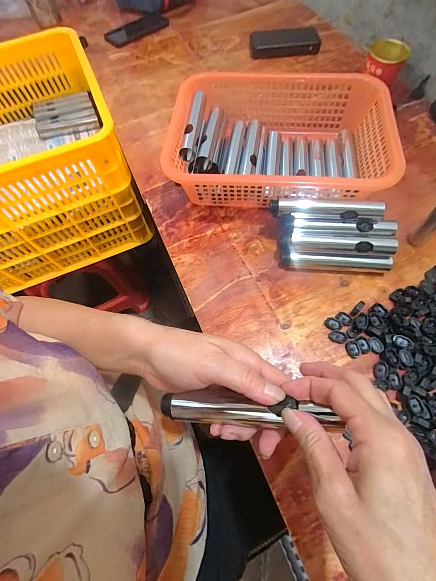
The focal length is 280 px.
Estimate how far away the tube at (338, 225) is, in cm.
39.5
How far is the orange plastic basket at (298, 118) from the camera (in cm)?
47.1
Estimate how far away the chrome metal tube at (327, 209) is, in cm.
39.2
